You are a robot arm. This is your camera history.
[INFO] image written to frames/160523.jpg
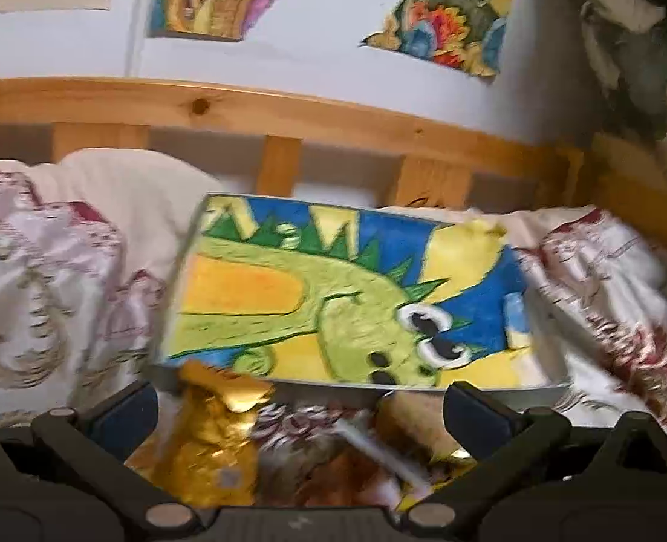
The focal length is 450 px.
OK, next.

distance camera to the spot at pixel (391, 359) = 39 cm
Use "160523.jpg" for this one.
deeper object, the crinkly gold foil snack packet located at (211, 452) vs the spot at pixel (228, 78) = The spot at pixel (228, 78)
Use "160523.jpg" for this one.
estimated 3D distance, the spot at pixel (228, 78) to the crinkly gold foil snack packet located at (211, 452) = 47 cm
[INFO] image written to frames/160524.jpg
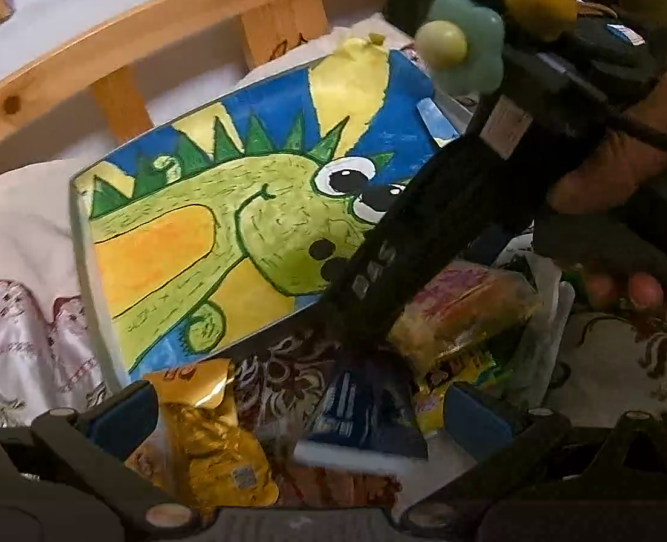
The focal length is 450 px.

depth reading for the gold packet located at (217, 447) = 24 cm
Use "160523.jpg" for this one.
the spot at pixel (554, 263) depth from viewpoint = 51 cm
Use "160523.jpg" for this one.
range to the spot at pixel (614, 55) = 54 cm
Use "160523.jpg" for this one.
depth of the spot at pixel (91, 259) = 35 cm
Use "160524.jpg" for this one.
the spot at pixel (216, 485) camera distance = 23 cm
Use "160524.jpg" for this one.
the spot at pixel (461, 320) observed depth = 22 cm
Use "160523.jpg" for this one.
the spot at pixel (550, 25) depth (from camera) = 63 cm
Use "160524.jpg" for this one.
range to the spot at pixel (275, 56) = 52 cm
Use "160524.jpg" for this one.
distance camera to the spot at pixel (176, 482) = 23 cm
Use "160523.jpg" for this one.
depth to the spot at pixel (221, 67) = 53 cm
